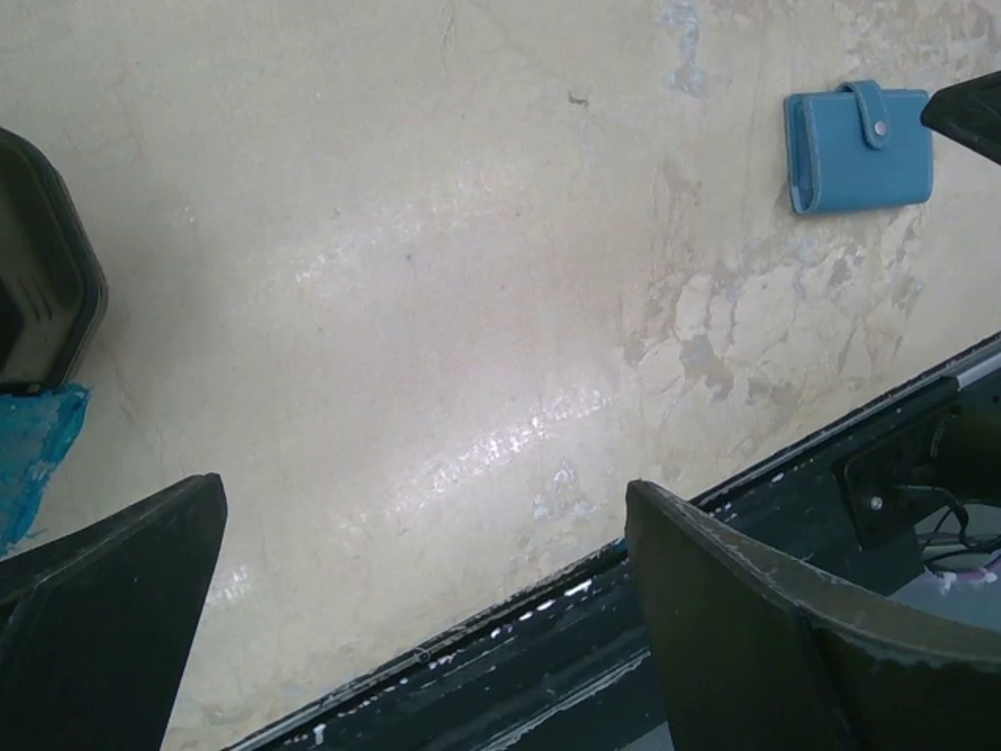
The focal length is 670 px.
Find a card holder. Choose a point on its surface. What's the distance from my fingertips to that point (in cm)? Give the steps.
Where the fingertips would meet: pixel (421, 492), depth ~ 14.8 cm
Card holder: pixel (859, 136), depth ~ 42.6 cm
Forward = object depth - fingertip depth = 42.6 - 14.8 = 27.8 cm
Right of the fingertips ~ 26.5 cm
Down from the fingertips ~ -18.1 cm
Total distance = sqrt(forward**2 + right**2 + down**2) = sqrt(27.8**2 + 26.5**2 + (-18.1)**2) = 42.5 cm
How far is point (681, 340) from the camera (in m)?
0.42
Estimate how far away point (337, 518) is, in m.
0.36
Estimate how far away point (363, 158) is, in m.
0.35
